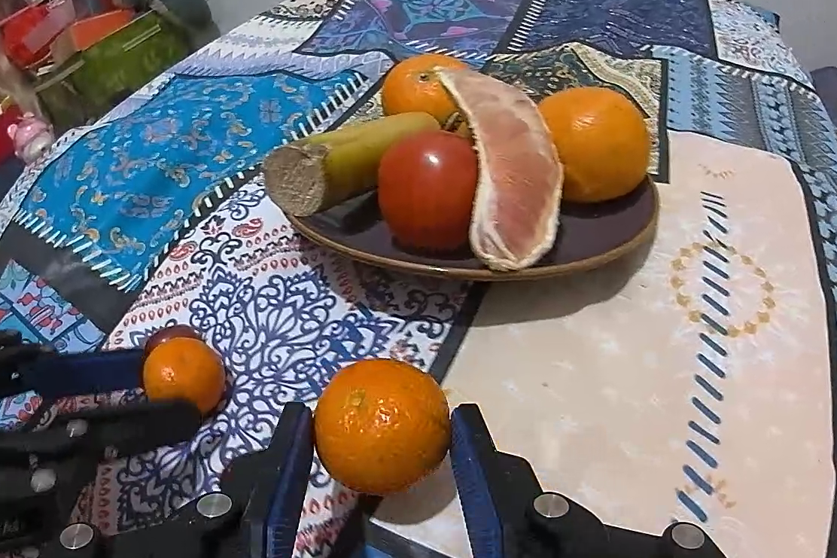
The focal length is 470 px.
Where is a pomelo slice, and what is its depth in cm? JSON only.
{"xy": [513, 226], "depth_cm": 15.4}
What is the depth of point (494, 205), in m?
0.154
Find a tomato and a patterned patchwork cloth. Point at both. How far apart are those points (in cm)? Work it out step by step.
Tomato: at (430, 172), depth ~ 16.9 cm
Patterned patchwork cloth: at (739, 379), depth ~ 13.8 cm
Offset in the image plane ~ 14.3 cm
Depth offset = 16.9 - 13.8 = 3.1 cm
Distance = sqrt(offset in the image plane**2 + depth offset**2) = sqrt(14.3**2 + 3.1**2) = 14.6 cm
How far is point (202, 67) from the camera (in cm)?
44.8
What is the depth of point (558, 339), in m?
0.167
